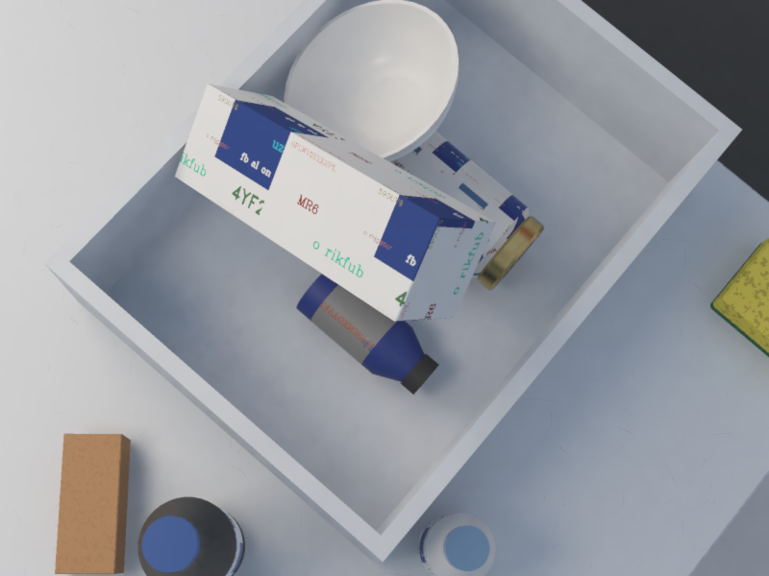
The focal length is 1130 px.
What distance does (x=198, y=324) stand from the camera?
87.6cm

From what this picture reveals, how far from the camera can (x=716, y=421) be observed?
891 mm

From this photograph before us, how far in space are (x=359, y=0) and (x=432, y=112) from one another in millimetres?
123

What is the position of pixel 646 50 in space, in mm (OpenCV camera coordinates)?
(319, -290, 1380)

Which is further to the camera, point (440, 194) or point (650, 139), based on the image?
point (650, 139)

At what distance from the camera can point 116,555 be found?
79.8cm

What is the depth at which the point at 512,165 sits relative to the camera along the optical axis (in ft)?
3.03

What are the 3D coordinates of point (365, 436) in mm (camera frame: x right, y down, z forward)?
(-14, 113, 865)

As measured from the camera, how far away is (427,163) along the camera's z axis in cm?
84.4

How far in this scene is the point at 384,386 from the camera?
0.88 metres

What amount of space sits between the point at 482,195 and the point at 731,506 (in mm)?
310

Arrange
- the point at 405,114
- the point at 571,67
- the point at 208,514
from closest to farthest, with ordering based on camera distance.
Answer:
the point at 208,514 < the point at 405,114 < the point at 571,67

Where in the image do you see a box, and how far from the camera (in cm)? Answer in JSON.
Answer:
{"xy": [334, 204], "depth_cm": 71.1}

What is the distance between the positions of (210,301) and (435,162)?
0.21m

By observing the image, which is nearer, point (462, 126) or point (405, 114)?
point (405, 114)

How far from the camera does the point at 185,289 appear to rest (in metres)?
0.88

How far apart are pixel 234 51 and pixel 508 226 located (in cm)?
27.9

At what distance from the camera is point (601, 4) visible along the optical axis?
137.1 centimetres
